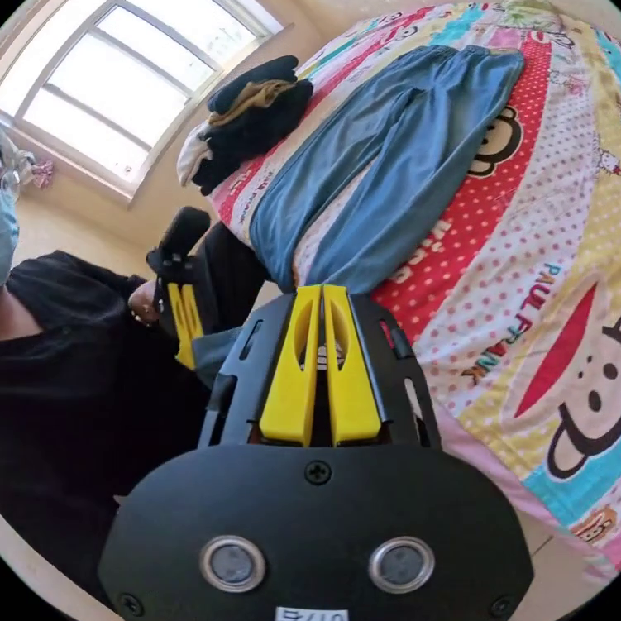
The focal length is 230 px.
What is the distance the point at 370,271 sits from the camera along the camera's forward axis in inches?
10.97

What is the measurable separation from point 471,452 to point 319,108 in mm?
849

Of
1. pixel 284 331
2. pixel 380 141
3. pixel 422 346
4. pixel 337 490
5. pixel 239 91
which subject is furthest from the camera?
pixel 239 91

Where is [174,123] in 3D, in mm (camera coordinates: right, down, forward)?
(-941, -1240, 1084)

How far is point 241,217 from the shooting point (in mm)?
574

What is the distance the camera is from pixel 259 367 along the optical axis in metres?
0.077

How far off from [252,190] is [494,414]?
676 millimetres

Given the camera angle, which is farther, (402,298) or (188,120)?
(188,120)

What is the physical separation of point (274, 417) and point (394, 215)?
1.008 ft

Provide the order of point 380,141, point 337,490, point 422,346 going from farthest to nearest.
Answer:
point 380,141, point 422,346, point 337,490

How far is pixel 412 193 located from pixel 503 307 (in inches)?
7.70

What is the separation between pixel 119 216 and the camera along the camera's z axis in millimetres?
1155

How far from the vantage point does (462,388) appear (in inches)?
7.79

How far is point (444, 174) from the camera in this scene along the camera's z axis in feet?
0.810

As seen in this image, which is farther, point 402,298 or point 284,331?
point 402,298

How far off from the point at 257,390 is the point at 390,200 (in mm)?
325

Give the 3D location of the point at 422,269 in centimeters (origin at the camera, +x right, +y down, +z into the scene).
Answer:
(13.1, -4.7, 25.0)

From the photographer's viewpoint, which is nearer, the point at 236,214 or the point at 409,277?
the point at 409,277

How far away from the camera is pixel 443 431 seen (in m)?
0.204

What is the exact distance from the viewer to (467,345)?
199 millimetres

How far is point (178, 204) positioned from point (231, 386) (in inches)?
69.19

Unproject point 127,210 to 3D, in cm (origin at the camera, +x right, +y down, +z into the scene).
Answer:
(-123.0, -64.2, 117.1)

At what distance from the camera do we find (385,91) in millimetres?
371
